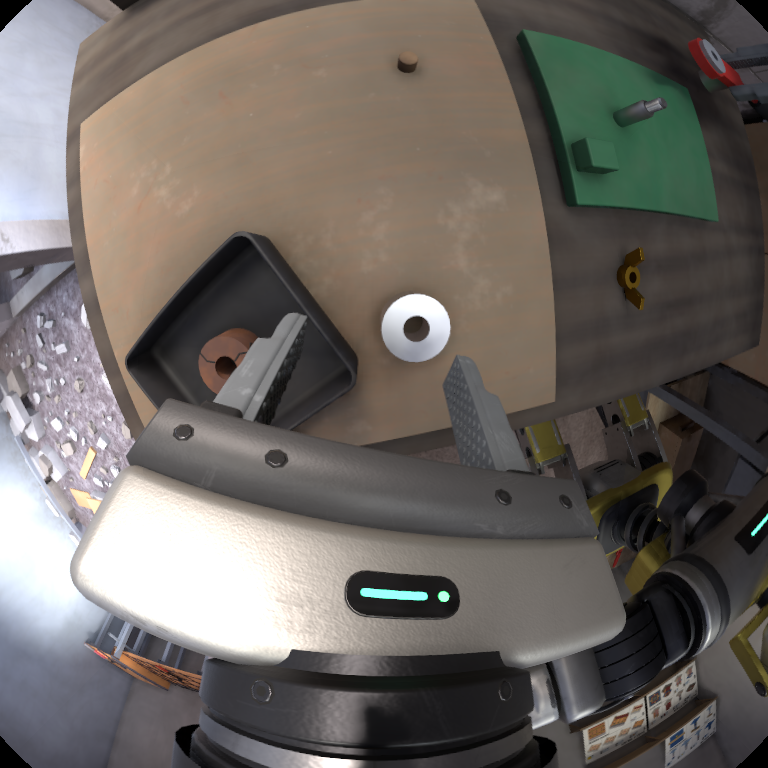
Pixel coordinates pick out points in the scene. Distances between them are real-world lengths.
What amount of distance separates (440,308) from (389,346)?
40 mm

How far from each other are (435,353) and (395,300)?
4.3 cm

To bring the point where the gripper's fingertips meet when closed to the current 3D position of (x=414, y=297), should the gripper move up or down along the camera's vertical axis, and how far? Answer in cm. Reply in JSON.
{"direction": "up", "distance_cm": 3.8}

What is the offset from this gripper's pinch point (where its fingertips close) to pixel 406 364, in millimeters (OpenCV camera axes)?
(19, 1, 79)

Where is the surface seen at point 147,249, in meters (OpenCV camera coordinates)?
(-0.187, -0.106, 0.183)

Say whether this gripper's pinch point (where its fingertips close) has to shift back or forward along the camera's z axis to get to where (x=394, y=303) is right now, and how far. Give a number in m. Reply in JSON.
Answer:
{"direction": "forward", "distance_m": 0.036}

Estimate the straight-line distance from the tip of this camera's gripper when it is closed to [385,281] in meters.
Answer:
0.08

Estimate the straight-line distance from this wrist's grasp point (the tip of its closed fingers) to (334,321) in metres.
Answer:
0.08

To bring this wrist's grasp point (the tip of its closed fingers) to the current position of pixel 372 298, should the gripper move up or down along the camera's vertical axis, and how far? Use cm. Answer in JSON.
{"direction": "up", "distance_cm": 4.4}

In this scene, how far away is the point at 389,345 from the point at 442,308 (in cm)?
4.1

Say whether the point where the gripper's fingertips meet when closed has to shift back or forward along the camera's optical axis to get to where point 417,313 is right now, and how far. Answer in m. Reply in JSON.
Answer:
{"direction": "forward", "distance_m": 0.039}

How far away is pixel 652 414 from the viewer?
37.44 inches

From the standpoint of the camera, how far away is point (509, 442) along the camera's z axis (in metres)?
0.10

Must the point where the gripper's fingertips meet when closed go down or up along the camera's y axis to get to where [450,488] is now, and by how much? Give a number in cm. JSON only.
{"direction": "down", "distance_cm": 3.8}

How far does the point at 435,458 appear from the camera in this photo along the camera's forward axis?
1.24 metres

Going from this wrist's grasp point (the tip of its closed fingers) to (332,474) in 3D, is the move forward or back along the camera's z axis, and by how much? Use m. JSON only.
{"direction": "back", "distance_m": 0.093}

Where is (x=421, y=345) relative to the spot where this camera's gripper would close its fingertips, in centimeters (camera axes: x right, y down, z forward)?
(2.6, -0.9, 4.7)

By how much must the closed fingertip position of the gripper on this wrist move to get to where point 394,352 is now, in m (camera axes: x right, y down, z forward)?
(0.009, -0.005, 0.048)

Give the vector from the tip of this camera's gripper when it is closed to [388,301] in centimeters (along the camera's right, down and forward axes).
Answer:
(0.5, -4.1, 5.8)

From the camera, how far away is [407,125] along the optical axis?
16.5 cm
